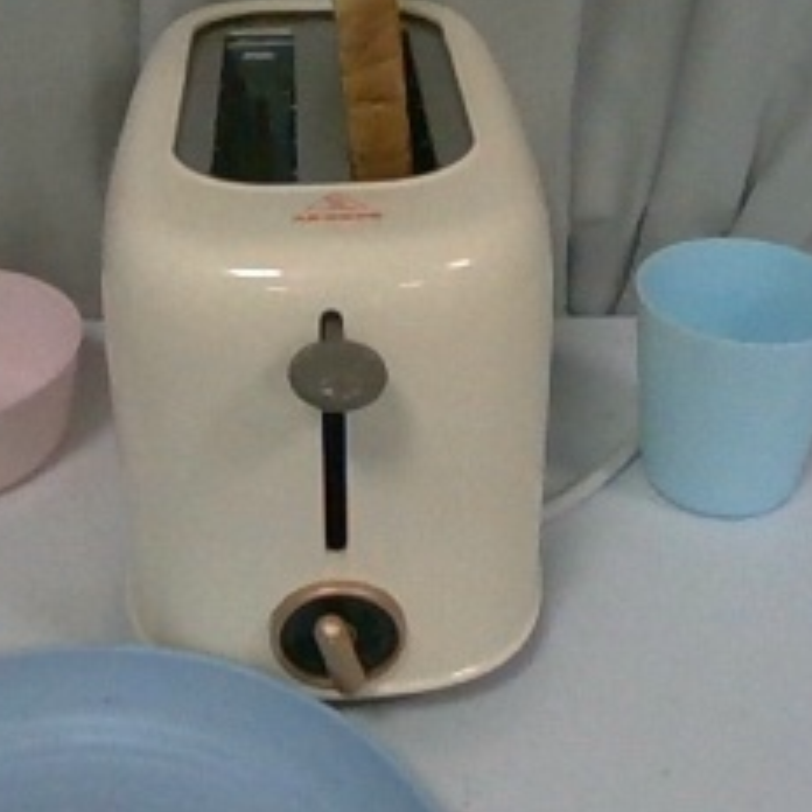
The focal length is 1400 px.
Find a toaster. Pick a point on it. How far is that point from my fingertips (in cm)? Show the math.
Where the fingertips would meet: at (395, 617), depth ≈ 10.0 cm
Toaster: at (327, 341), depth ≈ 35.5 cm
Forward = object depth - fingertip depth = 35.5 - 10.0 = 25.5 cm
Right of the fingertips ≈ 0.3 cm
Down from the fingertips ≈ -1.3 cm
Distance = √(forward² + right² + down²) = √(25.5² + 0.3² + (-1.3)²) = 25.5 cm
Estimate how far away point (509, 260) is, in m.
0.37
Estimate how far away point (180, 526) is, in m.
0.40
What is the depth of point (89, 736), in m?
0.42
